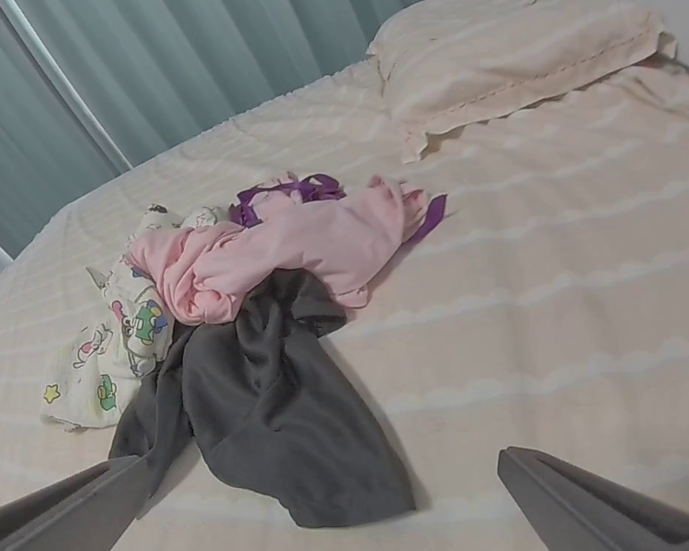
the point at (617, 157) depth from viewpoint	13.9 inches
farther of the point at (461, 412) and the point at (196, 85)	The point at (196, 85)
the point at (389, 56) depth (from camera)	26.6 inches
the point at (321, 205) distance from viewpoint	15.3 inches
